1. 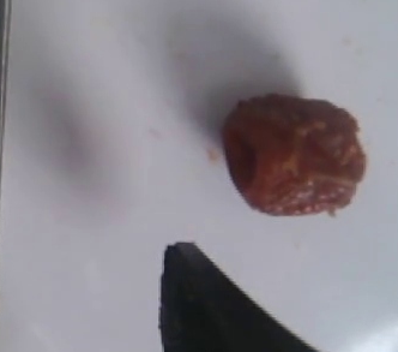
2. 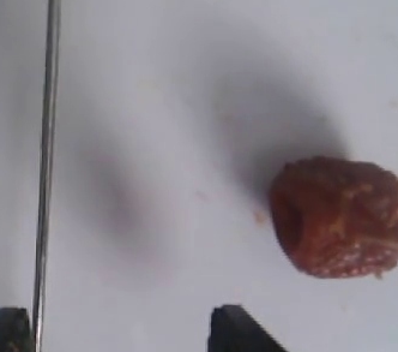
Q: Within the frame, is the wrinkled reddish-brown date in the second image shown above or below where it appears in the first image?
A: below
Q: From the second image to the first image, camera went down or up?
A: down
